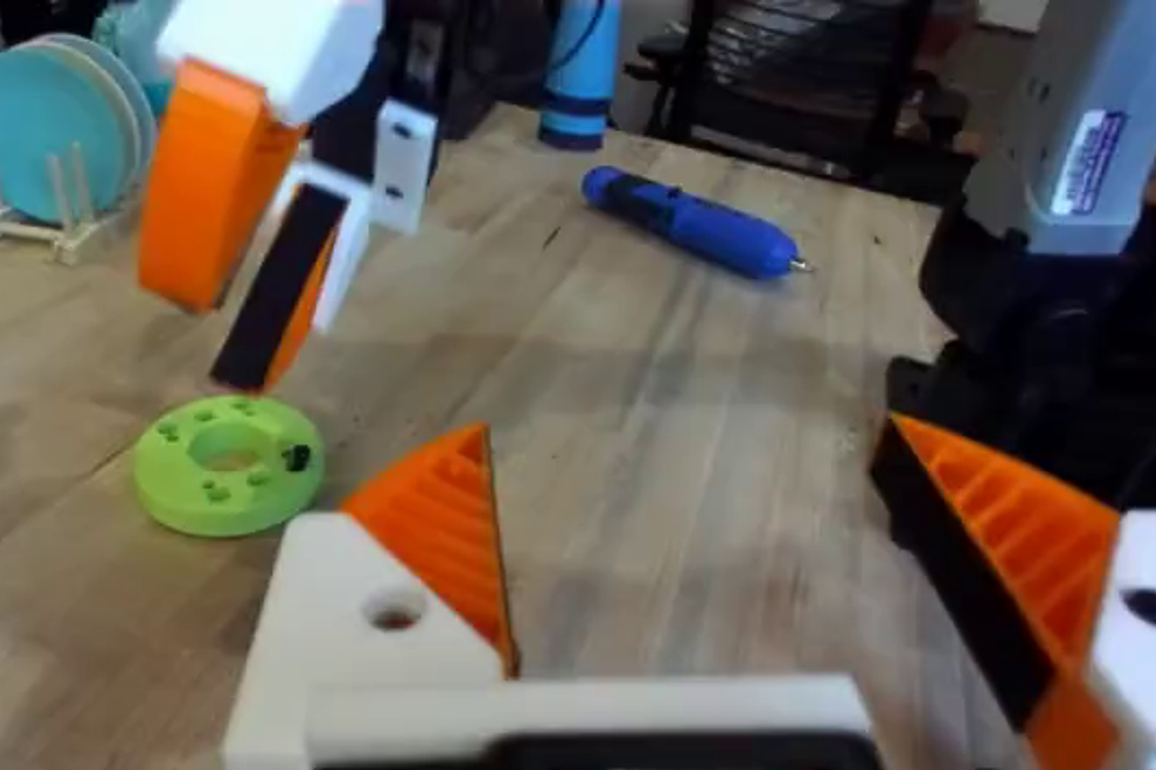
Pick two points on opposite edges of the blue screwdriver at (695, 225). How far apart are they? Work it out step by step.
Physical span ≈ 21.7 cm
Endpoints: (582, 182), (810, 269)
Span in pixels = √((810 - 582)² + (269 - 182)²) = 244 px
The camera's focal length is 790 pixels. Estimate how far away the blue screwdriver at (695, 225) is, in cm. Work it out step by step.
Depth = focal length × physical span / span in pixels = 790 × 21.7 / 244 = 70.3 cm
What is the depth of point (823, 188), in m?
0.88
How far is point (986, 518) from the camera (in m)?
0.13
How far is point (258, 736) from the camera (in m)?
0.09
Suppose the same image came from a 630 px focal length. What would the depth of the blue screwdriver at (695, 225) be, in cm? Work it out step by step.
Depth = focal length × physical span / span in pixels = 630 × 21.7 / 244 = 56.0 cm
